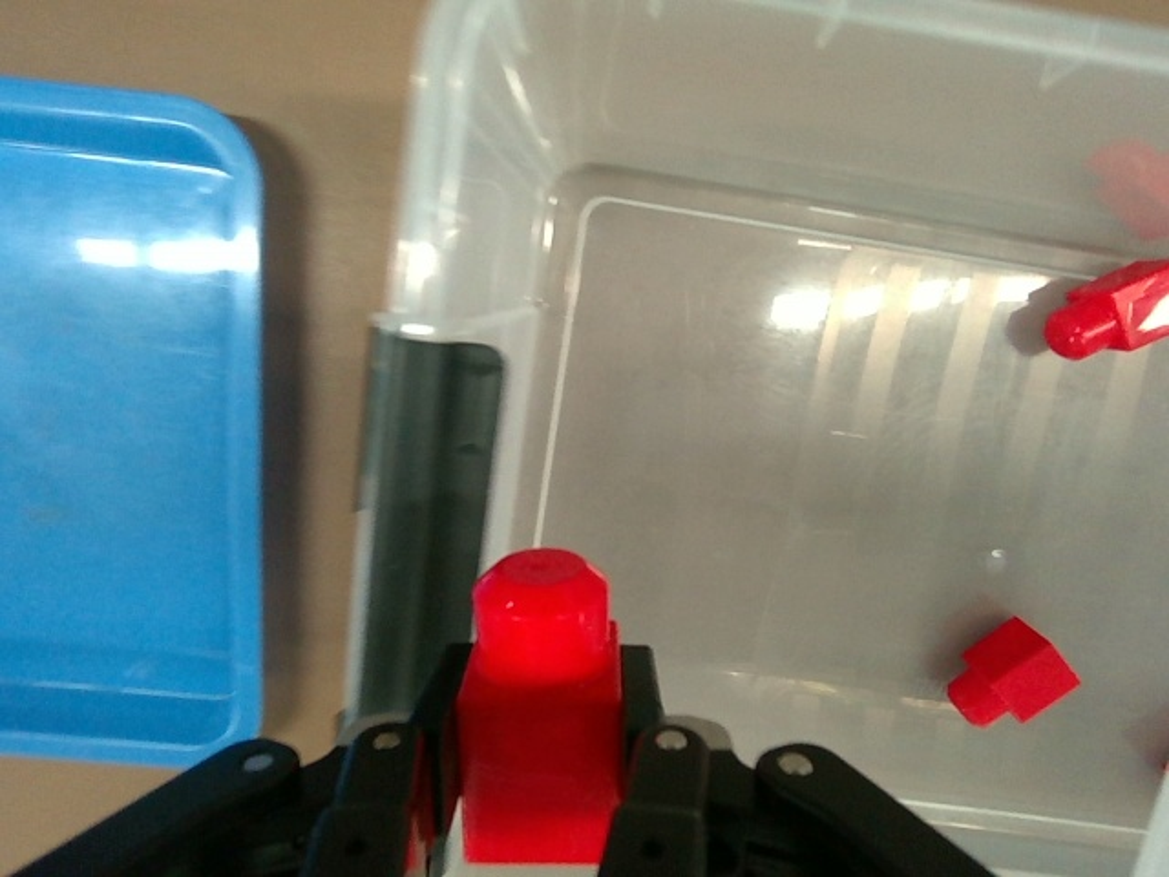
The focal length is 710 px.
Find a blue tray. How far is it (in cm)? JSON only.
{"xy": [128, 190], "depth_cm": 33.2}
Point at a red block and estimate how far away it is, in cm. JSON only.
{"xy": [1016, 675], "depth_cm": 35.8}
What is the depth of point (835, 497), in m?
0.367
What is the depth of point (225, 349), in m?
0.349
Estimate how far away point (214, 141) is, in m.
0.301
